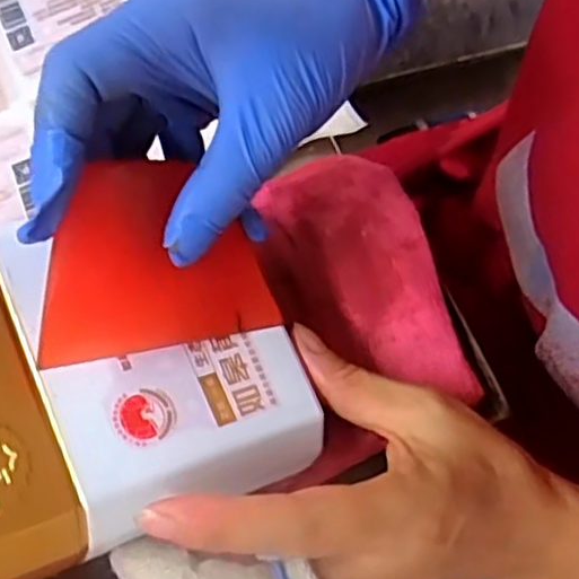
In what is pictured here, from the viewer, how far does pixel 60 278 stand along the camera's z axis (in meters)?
0.221

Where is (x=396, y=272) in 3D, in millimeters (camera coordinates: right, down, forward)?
(44, -7, 316)

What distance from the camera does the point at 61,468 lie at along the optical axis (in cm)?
21.8

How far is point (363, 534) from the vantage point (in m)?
0.225

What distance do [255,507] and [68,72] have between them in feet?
0.436

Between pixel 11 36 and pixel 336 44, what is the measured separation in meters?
0.254

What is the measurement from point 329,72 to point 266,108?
0.027 metres

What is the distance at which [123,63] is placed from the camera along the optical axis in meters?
0.220

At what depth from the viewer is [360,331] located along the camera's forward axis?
314 millimetres

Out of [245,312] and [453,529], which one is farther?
[245,312]

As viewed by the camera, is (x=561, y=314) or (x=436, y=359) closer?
(x=436, y=359)

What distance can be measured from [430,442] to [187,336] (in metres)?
0.090

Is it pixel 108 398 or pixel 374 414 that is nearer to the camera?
pixel 108 398

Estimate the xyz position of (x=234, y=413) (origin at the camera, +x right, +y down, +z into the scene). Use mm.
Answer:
(-18, 41, 251)

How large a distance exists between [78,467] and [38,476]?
11 mm

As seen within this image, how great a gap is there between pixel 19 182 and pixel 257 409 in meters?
0.214

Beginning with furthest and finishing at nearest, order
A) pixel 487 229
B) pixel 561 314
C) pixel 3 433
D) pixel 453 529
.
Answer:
pixel 487 229, pixel 561 314, pixel 453 529, pixel 3 433

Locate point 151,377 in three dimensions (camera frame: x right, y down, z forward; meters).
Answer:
(-0.044, 0.028, 0.243)

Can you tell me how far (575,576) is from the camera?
0.275m

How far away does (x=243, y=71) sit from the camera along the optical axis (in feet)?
0.756

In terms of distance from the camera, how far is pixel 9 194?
0.394 meters

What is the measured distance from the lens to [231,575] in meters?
0.226

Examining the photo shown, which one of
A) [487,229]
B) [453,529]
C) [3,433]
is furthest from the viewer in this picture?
[487,229]
